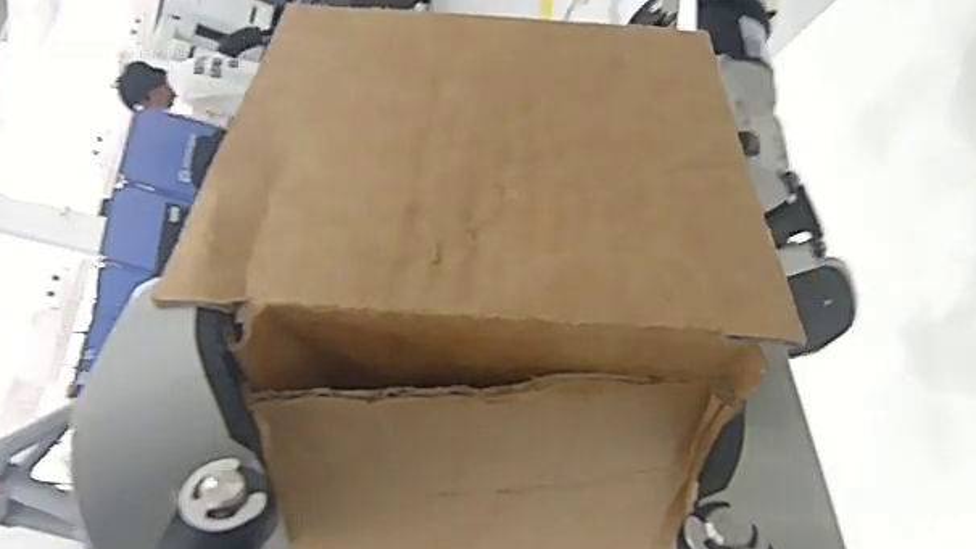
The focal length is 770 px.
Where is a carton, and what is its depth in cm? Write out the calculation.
Pixel: (490, 210)
Edge pixels: (153, 298), (791, 298)
Size in the image = 791 - 153 = 638 px
True size ≈ 8.3 cm
Distance = focal length * true size / size in the image = 770 * 8.3 / 638 = 10.0 cm
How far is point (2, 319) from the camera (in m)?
6.328
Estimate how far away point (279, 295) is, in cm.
9.7
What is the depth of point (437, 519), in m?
0.122
